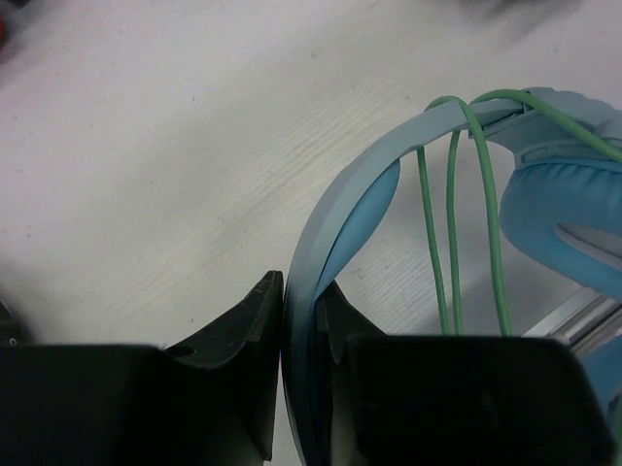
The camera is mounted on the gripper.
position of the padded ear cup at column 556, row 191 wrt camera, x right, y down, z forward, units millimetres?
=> (99, -19, 154)
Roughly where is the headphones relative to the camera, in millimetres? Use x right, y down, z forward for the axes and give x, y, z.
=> (103, -10, 157)
